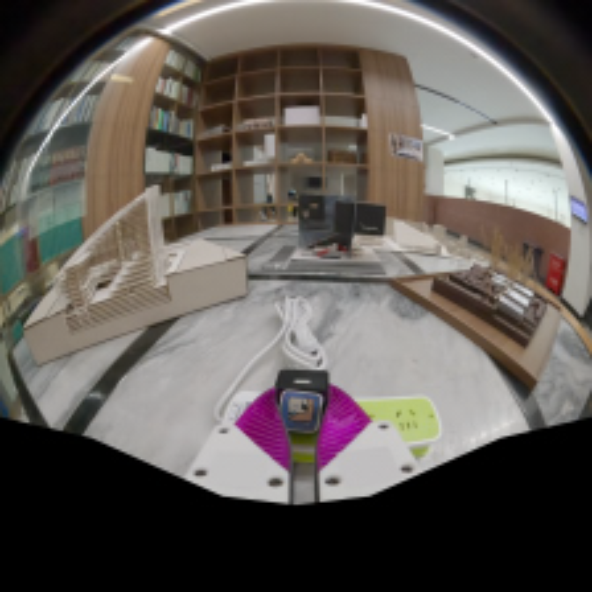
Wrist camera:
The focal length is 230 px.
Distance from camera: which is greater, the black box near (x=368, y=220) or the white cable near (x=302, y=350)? black box
